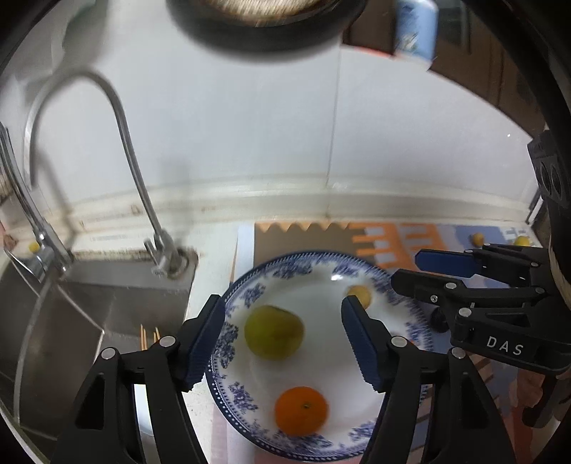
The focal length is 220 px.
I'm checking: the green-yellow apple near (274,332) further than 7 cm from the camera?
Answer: Yes.
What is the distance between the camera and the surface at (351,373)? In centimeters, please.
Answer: Around 16.3 cm.
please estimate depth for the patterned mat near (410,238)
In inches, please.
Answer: Around 11.5 in.
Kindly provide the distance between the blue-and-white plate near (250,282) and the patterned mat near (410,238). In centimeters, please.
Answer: Around 24.3 cm.
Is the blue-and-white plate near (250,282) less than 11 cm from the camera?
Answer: No.
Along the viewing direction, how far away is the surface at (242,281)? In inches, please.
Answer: Around 8.9 in.
